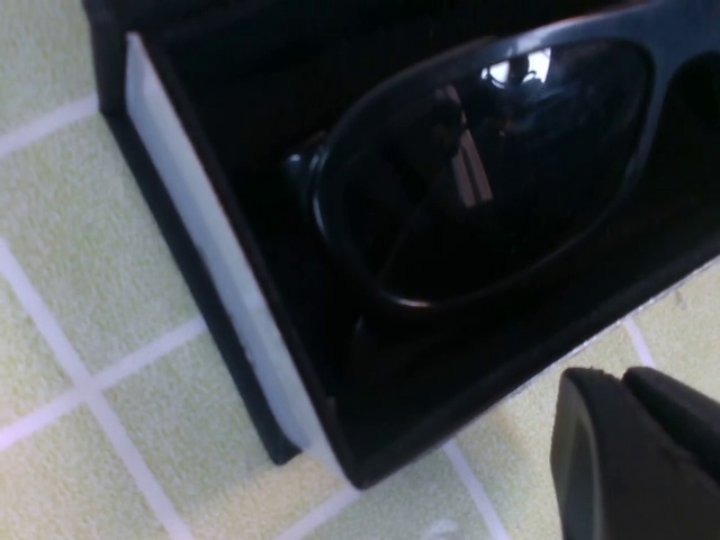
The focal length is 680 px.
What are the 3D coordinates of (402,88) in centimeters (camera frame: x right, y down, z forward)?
(0.7, -2.9, 10.3)

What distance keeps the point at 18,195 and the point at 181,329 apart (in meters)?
0.035

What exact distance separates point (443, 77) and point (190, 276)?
0.055 metres

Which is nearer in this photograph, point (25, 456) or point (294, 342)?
point (294, 342)

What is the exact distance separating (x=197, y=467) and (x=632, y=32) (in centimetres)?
10.2

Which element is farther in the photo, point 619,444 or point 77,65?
point 77,65

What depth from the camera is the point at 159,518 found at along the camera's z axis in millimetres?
117

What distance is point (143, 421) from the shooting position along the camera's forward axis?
4.61 inches

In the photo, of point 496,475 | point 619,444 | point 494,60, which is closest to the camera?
point 619,444

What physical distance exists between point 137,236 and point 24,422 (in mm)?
36

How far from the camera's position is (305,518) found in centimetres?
12.4

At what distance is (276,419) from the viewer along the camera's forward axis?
0.121 m

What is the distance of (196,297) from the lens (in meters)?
0.120

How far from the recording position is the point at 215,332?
4.75 inches

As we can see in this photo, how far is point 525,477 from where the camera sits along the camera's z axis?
0.137 meters

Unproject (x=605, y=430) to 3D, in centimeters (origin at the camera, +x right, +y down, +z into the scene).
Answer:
(3.2, 1.9, 8.8)

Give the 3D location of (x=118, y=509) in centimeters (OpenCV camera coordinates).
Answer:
(-4.0, 3.8, 11.5)

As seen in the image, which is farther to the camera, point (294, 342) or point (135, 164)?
point (135, 164)

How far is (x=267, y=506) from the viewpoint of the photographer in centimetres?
12.2

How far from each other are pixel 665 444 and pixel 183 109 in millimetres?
73

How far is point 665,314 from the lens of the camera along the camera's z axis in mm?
149

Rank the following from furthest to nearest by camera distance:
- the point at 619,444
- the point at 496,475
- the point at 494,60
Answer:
the point at 496,475 → the point at 494,60 → the point at 619,444
